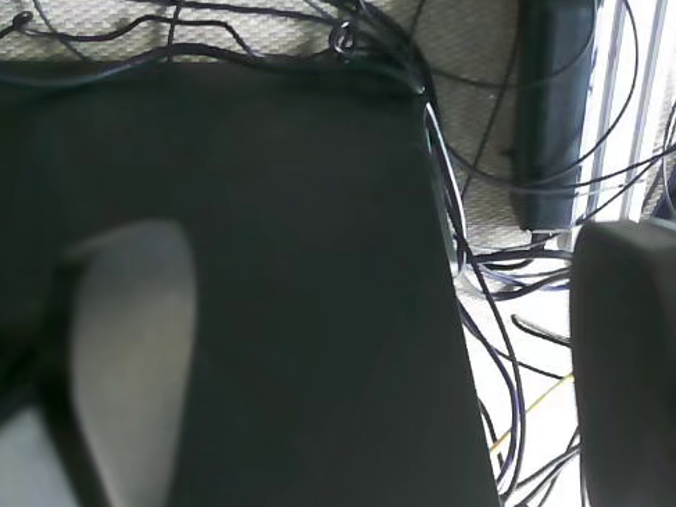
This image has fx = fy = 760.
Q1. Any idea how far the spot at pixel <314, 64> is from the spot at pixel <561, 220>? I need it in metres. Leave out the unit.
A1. 0.260

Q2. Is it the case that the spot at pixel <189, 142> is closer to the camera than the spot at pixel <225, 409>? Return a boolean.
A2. False

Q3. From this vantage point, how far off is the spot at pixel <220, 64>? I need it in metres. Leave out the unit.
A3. 0.661

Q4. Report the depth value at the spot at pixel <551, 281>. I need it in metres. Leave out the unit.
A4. 0.725

